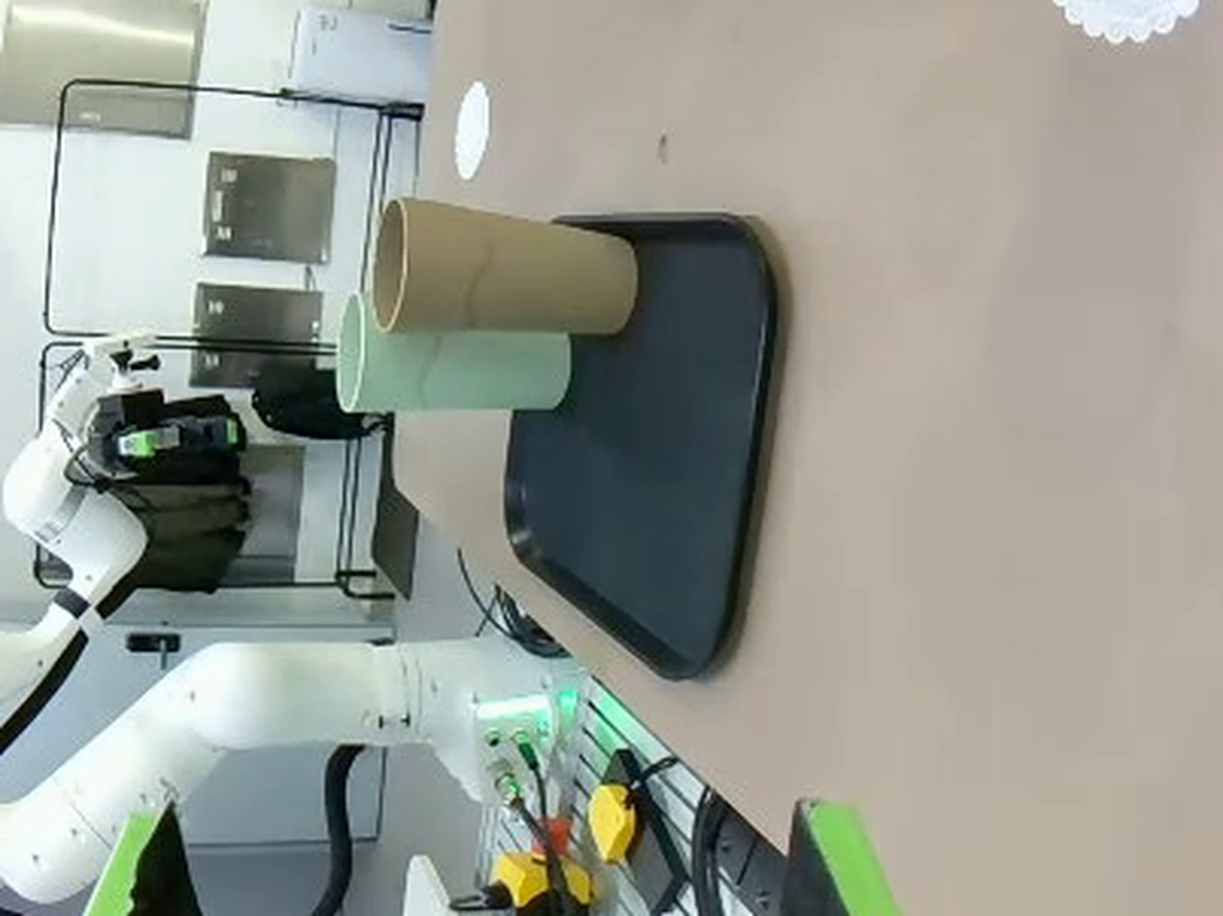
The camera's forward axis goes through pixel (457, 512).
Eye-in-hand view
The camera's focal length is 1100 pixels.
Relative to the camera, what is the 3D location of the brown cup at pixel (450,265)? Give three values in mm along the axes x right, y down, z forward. -6, -156, 636
